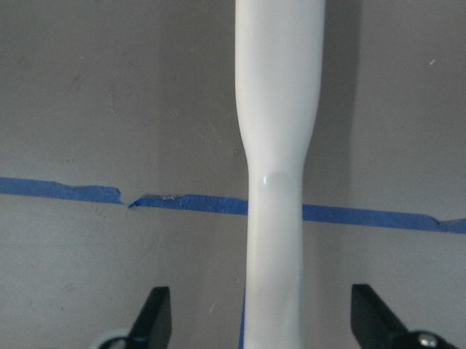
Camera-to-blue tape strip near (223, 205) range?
20.2 cm
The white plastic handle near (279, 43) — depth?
14.4 cm
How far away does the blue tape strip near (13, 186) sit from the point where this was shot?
20.0 cm
